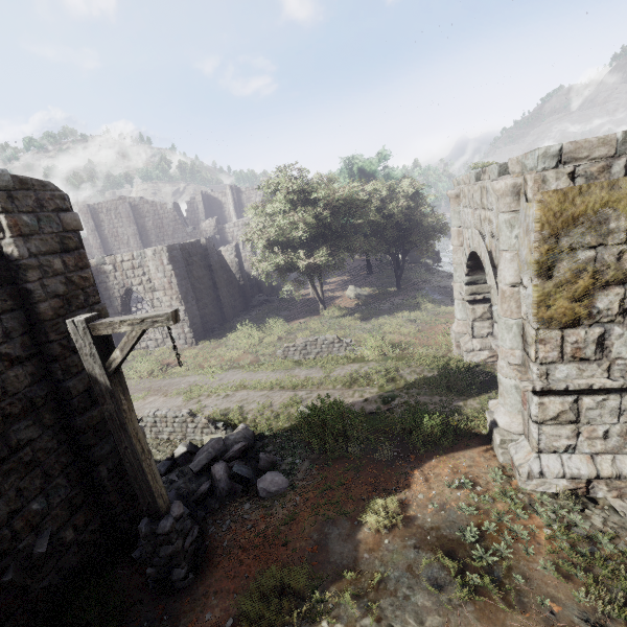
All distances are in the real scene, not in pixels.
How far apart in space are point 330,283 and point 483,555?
3200cm

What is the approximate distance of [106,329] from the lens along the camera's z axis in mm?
4681

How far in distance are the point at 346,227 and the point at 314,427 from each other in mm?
12555

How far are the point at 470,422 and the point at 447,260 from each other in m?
50.6

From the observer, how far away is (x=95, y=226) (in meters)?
39.1

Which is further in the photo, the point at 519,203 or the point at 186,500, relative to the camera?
the point at 186,500

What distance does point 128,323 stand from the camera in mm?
4616

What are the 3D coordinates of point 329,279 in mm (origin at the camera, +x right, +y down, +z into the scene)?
(1966, -4015, 39760)

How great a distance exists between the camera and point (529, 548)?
519 cm

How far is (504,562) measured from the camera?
492 cm

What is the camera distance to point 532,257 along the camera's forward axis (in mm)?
5283

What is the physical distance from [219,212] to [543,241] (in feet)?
152

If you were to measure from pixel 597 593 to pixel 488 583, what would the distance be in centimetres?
134

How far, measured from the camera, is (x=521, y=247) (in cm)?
563

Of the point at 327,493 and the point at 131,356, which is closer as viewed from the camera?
the point at 327,493

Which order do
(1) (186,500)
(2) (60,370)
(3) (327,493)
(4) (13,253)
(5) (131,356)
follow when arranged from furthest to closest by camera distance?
(5) (131,356) → (1) (186,500) → (3) (327,493) → (2) (60,370) → (4) (13,253)

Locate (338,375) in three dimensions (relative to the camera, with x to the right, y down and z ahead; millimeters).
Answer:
(893, 2236, 11969)

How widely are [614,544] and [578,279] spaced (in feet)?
13.5

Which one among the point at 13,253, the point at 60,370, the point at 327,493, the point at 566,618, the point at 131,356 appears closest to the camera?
the point at 566,618

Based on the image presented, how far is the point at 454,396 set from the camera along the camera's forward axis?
9.64 m

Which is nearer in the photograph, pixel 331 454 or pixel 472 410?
pixel 331 454

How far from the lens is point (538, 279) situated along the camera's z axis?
528 cm

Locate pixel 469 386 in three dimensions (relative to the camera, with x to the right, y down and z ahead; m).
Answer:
(4.77, 2.22, 10.12)
